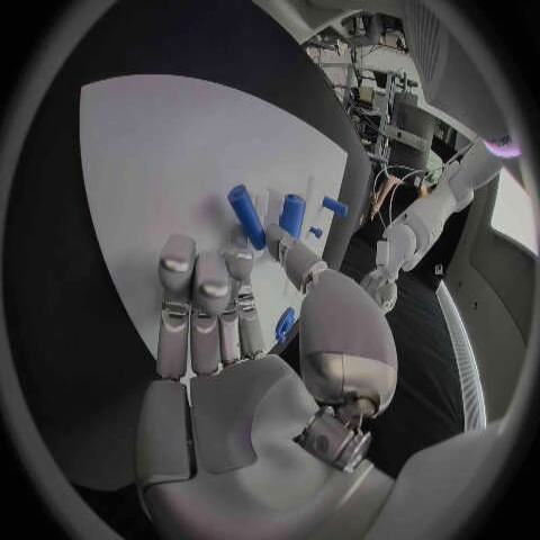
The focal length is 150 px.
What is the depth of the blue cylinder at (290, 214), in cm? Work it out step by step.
Actual span ≈ 2.2 cm
Opposite edges: (281, 213), (302, 217)
Span in pixels = √((302 − 281)² + (217 − 213)²) = 21 px
Distance = focal length × actual span / span in pixels = 150 × 2.2 / 21 = 15.7 cm
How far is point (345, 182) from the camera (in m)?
0.317
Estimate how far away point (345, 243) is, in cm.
61.4
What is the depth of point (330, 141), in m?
0.189
